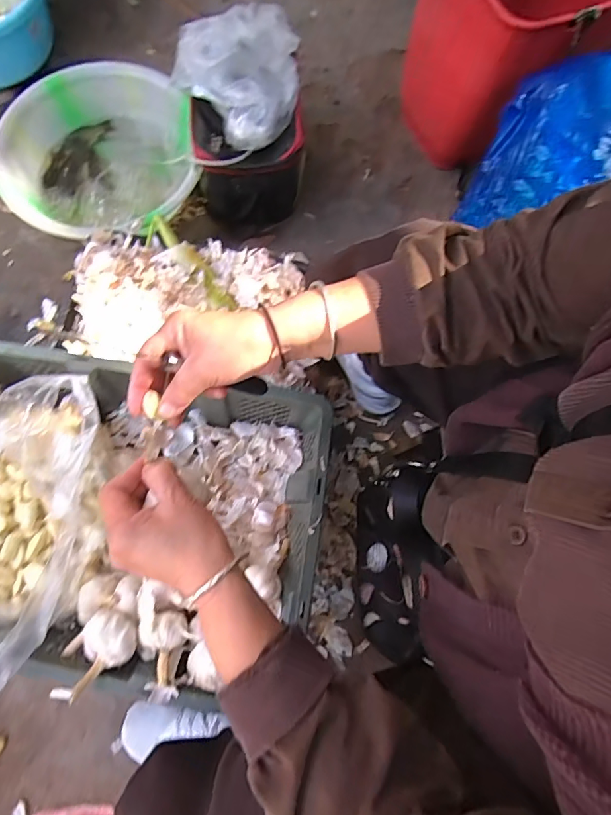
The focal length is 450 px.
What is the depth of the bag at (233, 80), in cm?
77.2
